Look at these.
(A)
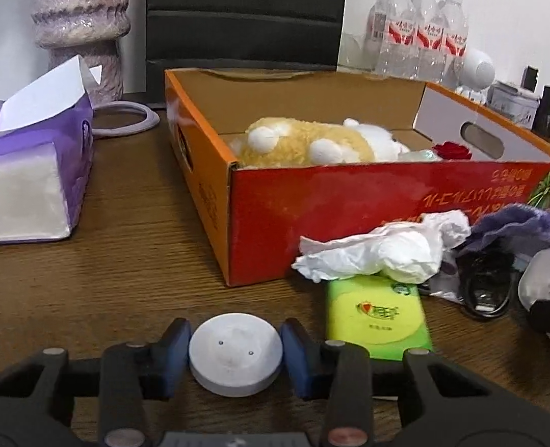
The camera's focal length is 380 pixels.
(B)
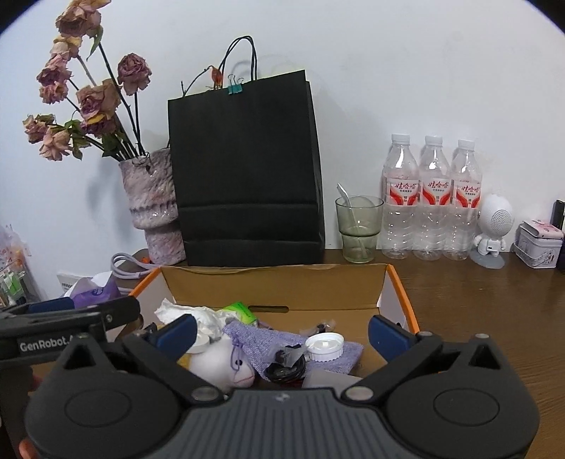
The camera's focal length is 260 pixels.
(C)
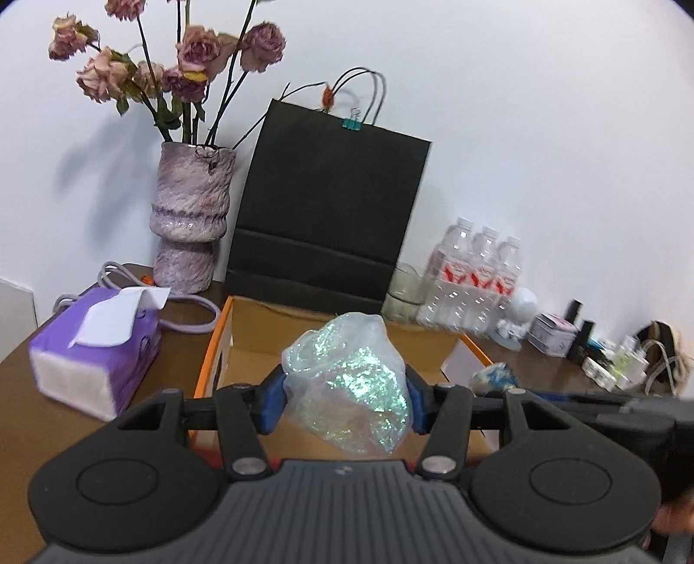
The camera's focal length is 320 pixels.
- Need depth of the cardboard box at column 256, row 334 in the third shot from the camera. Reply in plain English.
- The camera is separated from the cardboard box at column 256, row 334 in the third shot by 0.387 metres.
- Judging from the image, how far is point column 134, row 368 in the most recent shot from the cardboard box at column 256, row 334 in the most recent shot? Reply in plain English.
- Straight-line distance, point column 134, row 368 in the most recent shot to the cardboard box at column 256, row 334 in the most recent shot: 0.163 metres.
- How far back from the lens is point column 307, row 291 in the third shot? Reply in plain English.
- Seen from the camera, point column 307, row 291 in the third shot lies at a depth of 0.495 metres.
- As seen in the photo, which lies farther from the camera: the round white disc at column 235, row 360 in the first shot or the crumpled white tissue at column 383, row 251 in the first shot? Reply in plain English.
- Looking at the round white disc at column 235, row 360 in the first shot and the crumpled white tissue at column 383, row 251 in the first shot, the one further back is the crumpled white tissue.
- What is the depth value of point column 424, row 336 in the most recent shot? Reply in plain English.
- Point column 424, row 336 in the most recent shot lies at roughly 0.441 metres from the camera.
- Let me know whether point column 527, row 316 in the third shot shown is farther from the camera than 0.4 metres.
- Yep
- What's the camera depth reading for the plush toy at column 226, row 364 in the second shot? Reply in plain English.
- Relative to the camera, the plush toy at column 226, row 364 in the second shot sits at a depth of 0.224 metres.
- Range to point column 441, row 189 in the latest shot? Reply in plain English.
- Measured from the camera, point column 441, row 189 in the latest shot is 0.571 metres away.
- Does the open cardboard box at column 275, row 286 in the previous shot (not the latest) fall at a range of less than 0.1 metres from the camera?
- Nope
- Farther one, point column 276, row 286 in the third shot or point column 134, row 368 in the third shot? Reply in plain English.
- Between point column 276, row 286 in the third shot and point column 134, row 368 in the third shot, the object deeper in the scene is point column 276, row 286 in the third shot.
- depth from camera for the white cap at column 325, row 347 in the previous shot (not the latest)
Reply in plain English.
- The white cap at column 325, row 347 in the previous shot (not the latest) lies at roughly 0.250 metres from the camera.
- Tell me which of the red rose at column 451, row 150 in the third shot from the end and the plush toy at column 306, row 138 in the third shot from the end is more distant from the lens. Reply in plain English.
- Between the red rose at column 451, row 150 in the third shot from the end and the plush toy at column 306, row 138 in the third shot from the end, the greater distance from the camera belongs to the red rose.
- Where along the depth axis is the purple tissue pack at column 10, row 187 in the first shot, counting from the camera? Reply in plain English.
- By my estimate, the purple tissue pack at column 10, row 187 in the first shot is 0.182 metres from the camera.
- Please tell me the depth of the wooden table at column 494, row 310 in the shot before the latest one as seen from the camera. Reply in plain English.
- The distance between the camera and the wooden table at column 494, row 310 in the shot before the latest one comes out to 0.286 metres.
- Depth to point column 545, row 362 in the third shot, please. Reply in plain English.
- The estimated depth of point column 545, row 362 in the third shot from the camera is 0.610 metres.
